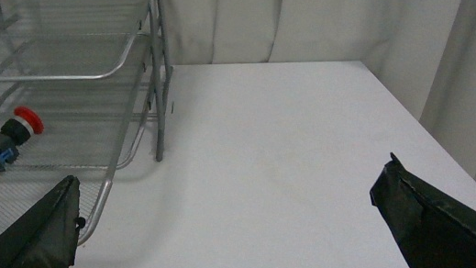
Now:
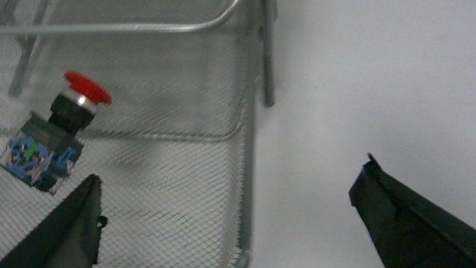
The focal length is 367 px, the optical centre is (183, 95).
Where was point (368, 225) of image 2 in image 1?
on the gripper
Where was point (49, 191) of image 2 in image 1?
out of view
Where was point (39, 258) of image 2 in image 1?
on the gripper
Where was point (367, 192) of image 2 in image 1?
on the gripper
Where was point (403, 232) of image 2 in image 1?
on the gripper
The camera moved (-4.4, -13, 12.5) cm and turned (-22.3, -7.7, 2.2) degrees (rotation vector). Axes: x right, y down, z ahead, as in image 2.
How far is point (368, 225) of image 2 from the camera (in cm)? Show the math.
Same point in image 1: it moves with the camera, so can't triangulate
Estimated depth ≈ 9.4 cm
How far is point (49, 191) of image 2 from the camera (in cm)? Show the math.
Same point in image 1: out of view, so can't triangulate
Estimated depth ≈ 27.0 cm
